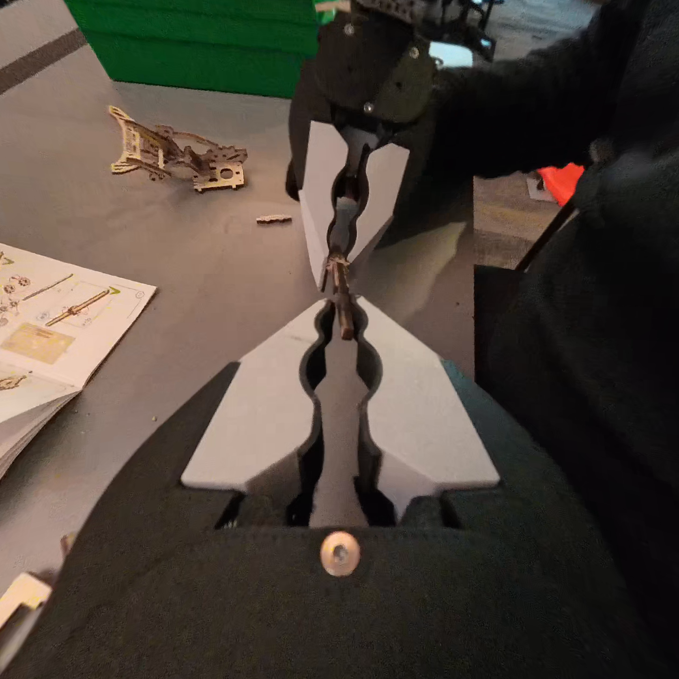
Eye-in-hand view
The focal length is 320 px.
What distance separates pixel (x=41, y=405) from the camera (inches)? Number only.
7.5
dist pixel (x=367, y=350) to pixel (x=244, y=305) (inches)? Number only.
6.8
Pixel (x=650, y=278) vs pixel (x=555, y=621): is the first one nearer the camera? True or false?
false
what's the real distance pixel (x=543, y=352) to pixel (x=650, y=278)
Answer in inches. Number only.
2.6
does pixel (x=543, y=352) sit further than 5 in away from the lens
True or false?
true
